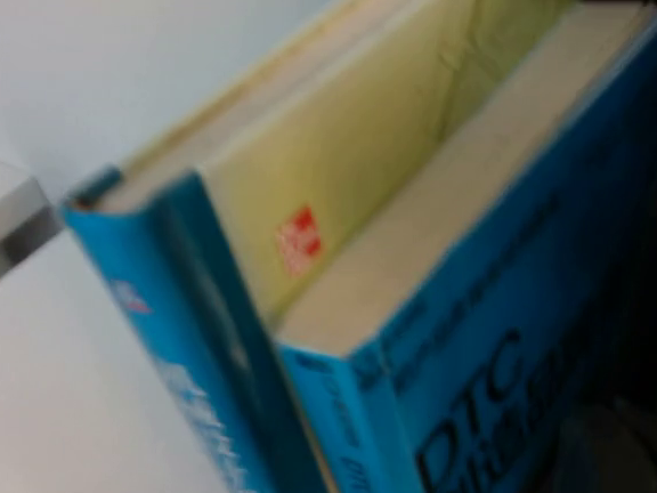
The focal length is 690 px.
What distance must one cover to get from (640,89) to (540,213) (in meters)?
0.06

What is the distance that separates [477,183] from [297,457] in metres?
0.09

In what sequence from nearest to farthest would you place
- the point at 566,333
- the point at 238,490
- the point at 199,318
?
1. the point at 199,318
2. the point at 238,490
3. the point at 566,333

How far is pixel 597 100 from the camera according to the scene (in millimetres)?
197

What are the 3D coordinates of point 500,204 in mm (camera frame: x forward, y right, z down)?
(176, 44, -11)

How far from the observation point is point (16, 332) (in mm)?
518

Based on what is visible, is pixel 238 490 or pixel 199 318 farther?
pixel 238 490

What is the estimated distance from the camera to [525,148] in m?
0.19

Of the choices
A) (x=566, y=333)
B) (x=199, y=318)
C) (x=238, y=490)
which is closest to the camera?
(x=199, y=318)

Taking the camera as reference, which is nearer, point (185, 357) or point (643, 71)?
point (185, 357)

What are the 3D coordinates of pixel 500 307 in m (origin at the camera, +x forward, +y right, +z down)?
(0.191, 0.048, 0.017)

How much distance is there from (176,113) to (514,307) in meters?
0.31

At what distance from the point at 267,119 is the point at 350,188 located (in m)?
0.03

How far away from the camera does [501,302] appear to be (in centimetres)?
19.1

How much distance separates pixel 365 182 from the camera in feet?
0.57

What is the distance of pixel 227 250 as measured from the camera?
14.2 centimetres

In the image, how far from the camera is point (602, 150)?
208 millimetres

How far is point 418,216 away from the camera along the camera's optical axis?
0.577 ft

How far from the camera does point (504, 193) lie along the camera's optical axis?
17.7 cm

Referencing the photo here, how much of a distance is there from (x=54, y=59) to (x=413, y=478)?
17.08 inches

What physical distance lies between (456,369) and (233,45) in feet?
0.81

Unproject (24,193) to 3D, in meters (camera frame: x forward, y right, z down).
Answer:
(0.680, -0.294, -0.051)
